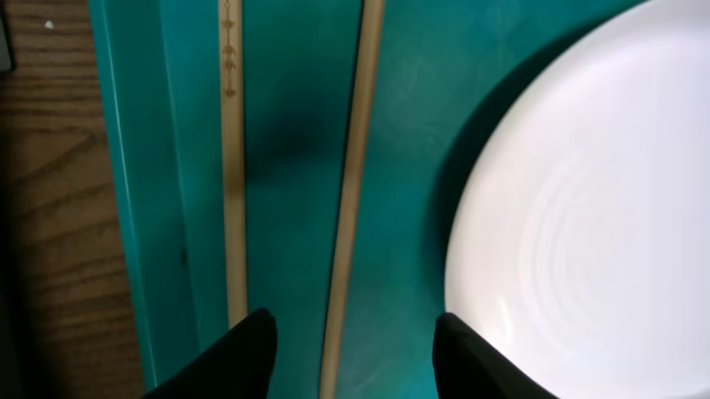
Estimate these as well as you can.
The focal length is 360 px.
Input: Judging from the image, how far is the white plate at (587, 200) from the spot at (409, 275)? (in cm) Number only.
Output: 7.4
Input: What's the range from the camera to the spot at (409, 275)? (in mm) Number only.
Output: 144
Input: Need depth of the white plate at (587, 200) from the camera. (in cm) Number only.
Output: 13.6
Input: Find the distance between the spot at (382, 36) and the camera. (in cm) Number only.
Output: 12.5
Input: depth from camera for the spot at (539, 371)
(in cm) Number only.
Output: 15.0
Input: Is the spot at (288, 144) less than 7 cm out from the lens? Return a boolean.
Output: False
